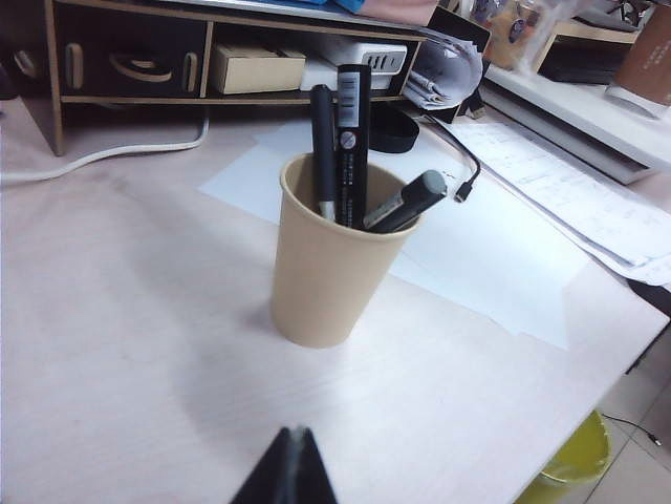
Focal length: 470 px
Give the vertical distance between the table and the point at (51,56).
0.074 meters

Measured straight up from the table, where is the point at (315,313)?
0.035 meters

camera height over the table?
0.208 meters

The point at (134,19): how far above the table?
0.099 meters

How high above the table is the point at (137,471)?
0.000 meters

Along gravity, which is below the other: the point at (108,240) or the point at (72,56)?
the point at (108,240)

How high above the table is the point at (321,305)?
0.042 meters

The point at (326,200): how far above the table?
0.089 meters

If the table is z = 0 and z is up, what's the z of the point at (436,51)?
0.092 meters

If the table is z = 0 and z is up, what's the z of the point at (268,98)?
0.040 meters

